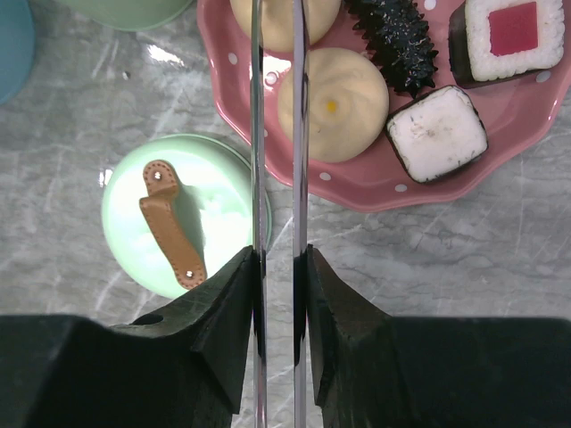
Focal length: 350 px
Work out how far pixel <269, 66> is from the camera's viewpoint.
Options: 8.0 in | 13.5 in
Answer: 8.0 in
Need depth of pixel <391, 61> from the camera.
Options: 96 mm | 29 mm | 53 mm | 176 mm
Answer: 176 mm
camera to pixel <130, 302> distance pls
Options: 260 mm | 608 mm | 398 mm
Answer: 260 mm
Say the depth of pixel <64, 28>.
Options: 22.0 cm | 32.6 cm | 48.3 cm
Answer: 22.0 cm
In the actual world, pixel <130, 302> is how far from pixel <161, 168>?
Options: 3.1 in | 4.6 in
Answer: 4.6 in
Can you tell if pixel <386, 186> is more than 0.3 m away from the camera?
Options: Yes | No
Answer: No
